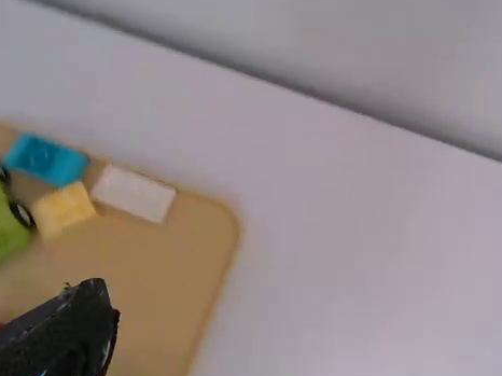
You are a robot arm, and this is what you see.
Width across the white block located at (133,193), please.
Roughly 3.4 centimetres
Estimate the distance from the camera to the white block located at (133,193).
Roughly 36.1 centimetres
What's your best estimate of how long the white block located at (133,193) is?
Roughly 6.6 centimetres
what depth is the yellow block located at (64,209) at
Roughly 34.0 centimetres
